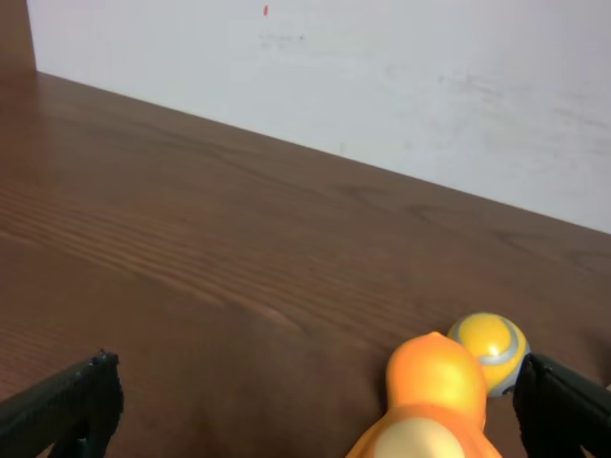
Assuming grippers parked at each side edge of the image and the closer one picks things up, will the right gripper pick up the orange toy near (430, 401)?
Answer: yes
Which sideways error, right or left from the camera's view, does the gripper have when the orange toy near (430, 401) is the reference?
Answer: left
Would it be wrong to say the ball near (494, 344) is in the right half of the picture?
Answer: no
